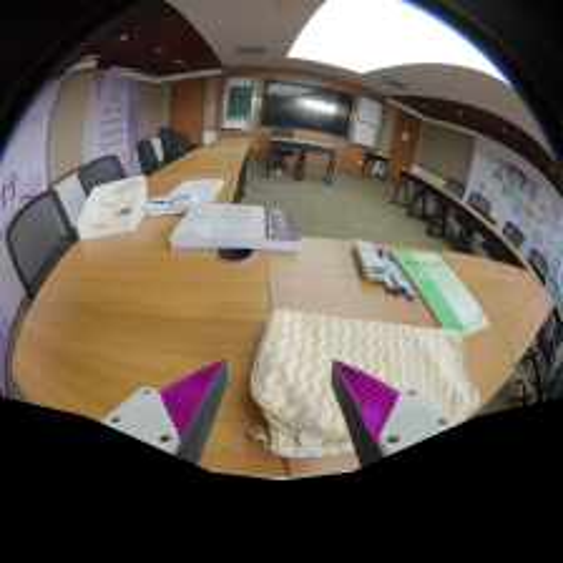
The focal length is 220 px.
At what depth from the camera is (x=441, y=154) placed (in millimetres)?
4011

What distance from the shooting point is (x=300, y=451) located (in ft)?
0.561

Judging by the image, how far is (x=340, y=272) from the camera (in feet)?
1.419

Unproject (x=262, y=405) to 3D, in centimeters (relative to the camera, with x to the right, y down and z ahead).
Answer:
(-1.9, 12.4, 19.3)

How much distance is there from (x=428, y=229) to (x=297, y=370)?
342.2cm

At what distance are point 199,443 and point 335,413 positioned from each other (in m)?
0.167

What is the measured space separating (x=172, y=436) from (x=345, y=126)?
6045 mm

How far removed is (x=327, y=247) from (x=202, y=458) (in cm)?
47.4

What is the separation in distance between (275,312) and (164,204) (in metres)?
0.490

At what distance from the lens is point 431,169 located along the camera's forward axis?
15.083 feet

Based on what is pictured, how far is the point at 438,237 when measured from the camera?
2747 millimetres

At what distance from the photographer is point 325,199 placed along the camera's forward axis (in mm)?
2985

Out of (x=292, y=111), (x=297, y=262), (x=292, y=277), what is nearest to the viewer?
(x=292, y=277)

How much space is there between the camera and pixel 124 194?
1.567 feet

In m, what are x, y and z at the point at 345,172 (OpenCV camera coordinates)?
(1.663, -2.834, 5.080)

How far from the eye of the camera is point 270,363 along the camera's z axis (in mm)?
232

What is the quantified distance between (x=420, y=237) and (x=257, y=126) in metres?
4.287

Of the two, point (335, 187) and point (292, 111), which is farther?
point (292, 111)

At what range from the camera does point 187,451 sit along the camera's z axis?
60 millimetres

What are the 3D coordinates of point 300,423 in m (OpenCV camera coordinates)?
(0.019, 0.143, 0.186)

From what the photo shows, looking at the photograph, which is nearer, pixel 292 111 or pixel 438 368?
pixel 438 368

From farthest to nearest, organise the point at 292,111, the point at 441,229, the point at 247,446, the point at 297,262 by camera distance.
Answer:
the point at 292,111, the point at 441,229, the point at 297,262, the point at 247,446

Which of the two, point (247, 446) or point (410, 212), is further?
point (410, 212)
